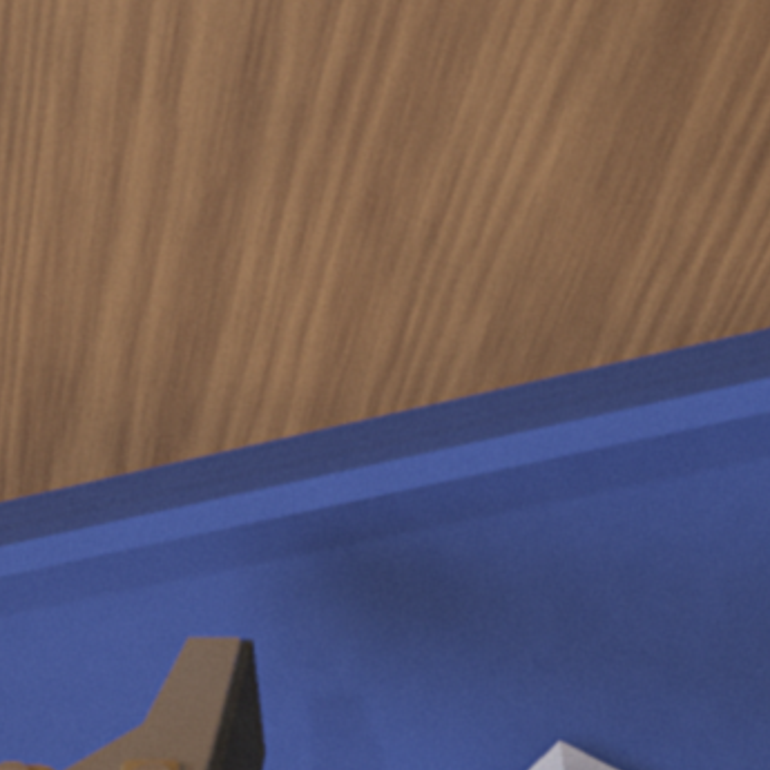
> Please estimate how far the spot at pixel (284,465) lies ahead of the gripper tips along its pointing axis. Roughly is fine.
Something like 0.03 meters.
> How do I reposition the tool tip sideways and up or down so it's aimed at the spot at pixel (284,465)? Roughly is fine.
It needs 0.04 meters left and 0.02 meters up.
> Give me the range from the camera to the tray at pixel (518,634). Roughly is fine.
Somewhere near 0.16 meters.
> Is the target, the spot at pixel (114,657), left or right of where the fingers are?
Left, I think.
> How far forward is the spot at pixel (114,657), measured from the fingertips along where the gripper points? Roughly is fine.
Something like 0.03 meters.
